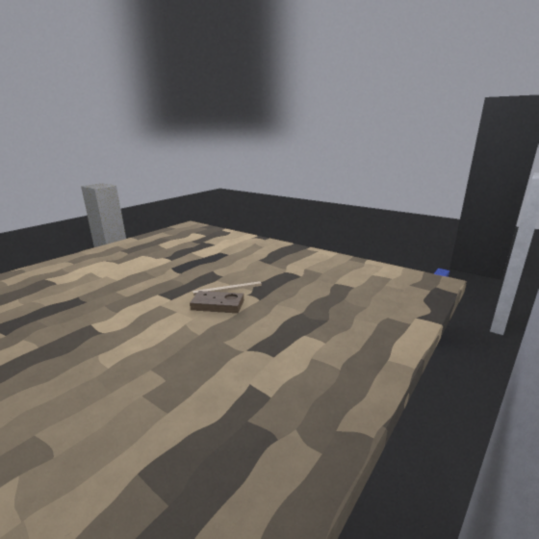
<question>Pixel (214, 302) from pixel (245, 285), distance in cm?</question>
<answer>approximately 11.3 cm</answer>
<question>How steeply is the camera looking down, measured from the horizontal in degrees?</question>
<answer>approximately 23°</answer>
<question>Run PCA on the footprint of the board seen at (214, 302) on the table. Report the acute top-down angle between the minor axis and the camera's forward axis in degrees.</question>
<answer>approximately 9°</answer>
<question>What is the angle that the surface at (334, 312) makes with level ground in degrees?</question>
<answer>approximately 0°</answer>
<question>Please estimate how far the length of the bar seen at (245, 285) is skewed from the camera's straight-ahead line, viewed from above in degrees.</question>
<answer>approximately 73°</answer>
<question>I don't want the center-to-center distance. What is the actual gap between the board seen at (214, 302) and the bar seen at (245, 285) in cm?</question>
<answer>approximately 1.4 cm</answer>
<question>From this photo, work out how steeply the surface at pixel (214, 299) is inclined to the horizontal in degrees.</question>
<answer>approximately 1°</answer>
